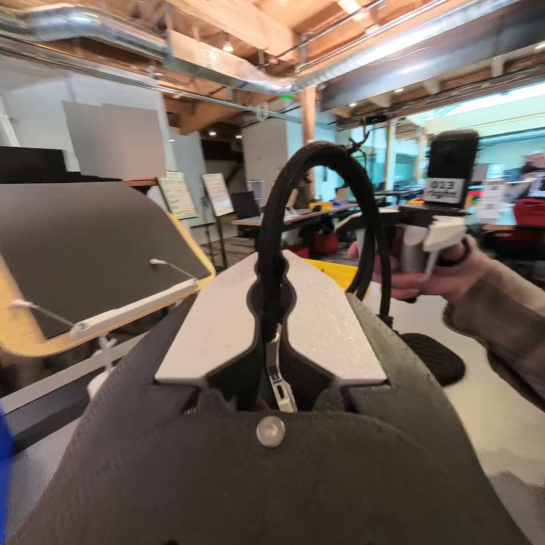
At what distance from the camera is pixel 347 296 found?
9.2 cm

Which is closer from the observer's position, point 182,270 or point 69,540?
point 69,540

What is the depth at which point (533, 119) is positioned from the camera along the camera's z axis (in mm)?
4593

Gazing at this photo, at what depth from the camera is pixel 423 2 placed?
2.92 m

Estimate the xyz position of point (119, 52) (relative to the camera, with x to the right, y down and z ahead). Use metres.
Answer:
(-2.141, -3.068, 3.191)

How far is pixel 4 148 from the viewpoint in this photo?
114.9cm

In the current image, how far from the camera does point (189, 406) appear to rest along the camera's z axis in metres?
0.06

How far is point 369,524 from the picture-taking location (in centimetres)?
3.8

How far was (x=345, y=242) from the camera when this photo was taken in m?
4.30

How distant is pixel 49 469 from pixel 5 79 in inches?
189.93

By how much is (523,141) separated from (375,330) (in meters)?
7.35

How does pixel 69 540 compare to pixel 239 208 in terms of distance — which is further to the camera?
pixel 239 208

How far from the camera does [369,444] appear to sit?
4.7cm

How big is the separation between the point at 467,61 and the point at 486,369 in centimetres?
441.8

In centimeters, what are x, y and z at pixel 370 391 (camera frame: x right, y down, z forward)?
(2.6, 3.1, 6.0)

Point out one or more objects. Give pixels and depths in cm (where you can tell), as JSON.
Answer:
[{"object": "silver switch", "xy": [277, 380]}, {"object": "black braided hdmi cable", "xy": [297, 165]}, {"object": "yellow bin", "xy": [336, 271], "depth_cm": 72.2}]

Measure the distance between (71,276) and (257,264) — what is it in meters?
0.41

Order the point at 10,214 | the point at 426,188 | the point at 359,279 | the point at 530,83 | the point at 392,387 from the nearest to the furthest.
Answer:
the point at 392,387, the point at 359,279, the point at 426,188, the point at 10,214, the point at 530,83
